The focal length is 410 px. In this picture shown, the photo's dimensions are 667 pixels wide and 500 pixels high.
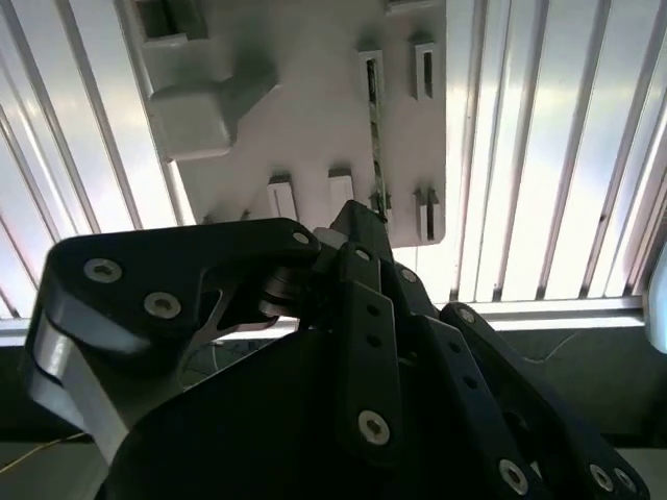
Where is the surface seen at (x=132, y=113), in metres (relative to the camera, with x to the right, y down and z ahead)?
(-0.150, -0.101, 0.308)

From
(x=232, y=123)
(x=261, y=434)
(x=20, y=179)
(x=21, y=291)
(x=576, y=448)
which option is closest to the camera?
(x=261, y=434)

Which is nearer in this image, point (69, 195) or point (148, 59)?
point (148, 59)

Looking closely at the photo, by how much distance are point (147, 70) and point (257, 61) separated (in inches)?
3.11

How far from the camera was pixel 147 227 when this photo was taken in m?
0.359

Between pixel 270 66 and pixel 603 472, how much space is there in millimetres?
280

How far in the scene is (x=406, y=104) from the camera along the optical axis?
11.55 inches

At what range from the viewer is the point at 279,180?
0.319 metres

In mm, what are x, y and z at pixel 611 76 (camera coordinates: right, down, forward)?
(196, -119, 286)

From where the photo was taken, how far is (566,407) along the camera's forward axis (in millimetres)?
98

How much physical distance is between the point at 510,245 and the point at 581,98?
126mm

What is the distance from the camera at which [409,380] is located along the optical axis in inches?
3.58

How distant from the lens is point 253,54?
11.02 inches

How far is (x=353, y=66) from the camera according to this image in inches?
11.08

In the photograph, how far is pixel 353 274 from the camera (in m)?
0.111

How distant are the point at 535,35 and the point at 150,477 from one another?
32.4 cm

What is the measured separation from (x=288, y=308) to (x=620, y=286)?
380 millimetres

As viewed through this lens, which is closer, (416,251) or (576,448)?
(576,448)

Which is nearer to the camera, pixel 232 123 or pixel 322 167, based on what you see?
pixel 232 123

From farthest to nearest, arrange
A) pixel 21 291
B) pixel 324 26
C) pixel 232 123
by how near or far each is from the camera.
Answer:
pixel 21 291
pixel 324 26
pixel 232 123

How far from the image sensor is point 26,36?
0.932 feet

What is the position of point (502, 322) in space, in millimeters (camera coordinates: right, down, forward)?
(165, 73, 397)

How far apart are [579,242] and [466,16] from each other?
0.695ft
